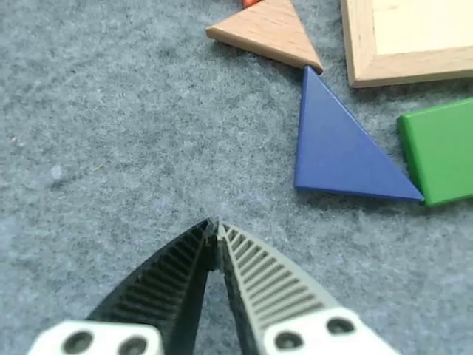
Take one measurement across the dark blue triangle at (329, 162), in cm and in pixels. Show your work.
Real span ≈ 3.1 cm
Edges: (301, 188), (366, 131)
Span in pixels = √((366 - 301)² + (188 - 131)²) = 86 px
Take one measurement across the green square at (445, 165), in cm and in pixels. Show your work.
Real span ≈ 3.4 cm
Edges: (434, 107), (453, 200)
Span in pixels = √((453 - 434)² + (200 - 107)²) = 95 px
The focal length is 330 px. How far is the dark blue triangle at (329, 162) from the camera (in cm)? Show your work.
Distance from the camera = focal length · real span / span in pixels = 330 · 3.1 / 86 = 11.9 cm
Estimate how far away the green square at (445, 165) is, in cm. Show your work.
Distance from the camera = focal length · real span / span in pixels = 330 · 3.4 / 95 = 11.8 cm
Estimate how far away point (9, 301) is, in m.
0.135
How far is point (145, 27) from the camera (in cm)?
14.0
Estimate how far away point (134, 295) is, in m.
0.088
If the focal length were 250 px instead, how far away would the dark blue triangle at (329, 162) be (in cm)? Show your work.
Distance from the camera = focal length · real span / span in pixels = 250 · 3.1 / 86 = 9.0 cm
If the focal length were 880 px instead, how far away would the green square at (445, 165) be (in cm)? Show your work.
Distance from the camera = focal length · real span / span in pixels = 880 · 3.4 / 95 = 31.5 cm
